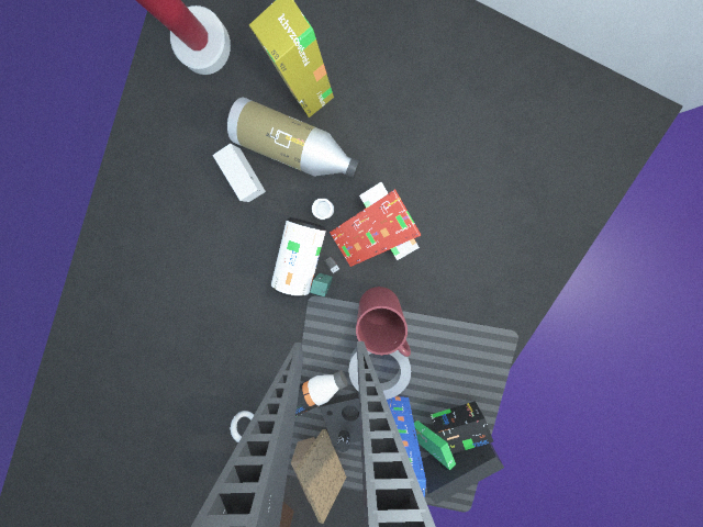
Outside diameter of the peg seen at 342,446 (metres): 0.022
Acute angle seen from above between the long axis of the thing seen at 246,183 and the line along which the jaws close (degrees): 61
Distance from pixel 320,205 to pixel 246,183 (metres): 0.124
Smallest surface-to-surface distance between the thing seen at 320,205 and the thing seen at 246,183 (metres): 0.094
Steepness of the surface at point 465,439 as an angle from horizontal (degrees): 0
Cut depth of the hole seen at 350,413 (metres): 0.015
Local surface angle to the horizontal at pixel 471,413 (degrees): 90
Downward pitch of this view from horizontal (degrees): 80
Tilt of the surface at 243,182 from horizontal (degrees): 0
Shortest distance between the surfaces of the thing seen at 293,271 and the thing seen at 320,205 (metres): 0.012
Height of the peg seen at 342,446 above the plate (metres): 0.027
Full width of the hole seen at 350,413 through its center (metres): 0.033
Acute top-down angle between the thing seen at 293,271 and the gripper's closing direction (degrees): 73
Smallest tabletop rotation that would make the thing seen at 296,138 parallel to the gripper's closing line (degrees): 23
